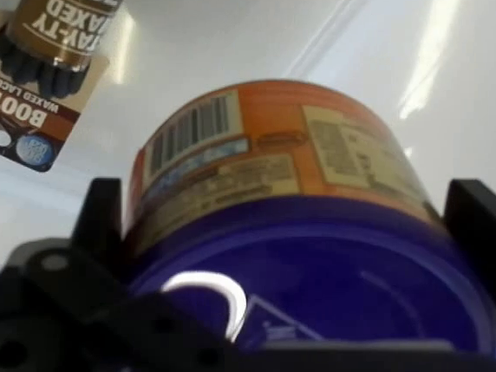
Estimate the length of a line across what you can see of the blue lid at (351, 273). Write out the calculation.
Actual span ≈ 6.9 cm
Edges: (137, 269), (473, 276)
Apparent span = √((473 - 137)² + (276 - 269)²) = 336 px
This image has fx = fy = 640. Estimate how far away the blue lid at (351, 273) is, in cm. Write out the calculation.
Depth = focal length × actual span / apparent span = 640 × 6.9 / 336 = 13.1 cm
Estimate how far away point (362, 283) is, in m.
0.151
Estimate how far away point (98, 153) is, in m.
0.295
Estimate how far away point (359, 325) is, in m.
0.155
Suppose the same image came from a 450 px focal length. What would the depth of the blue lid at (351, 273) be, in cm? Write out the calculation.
Depth = focal length × actual span / apparent span = 450 × 6.9 / 336 = 9.2 cm
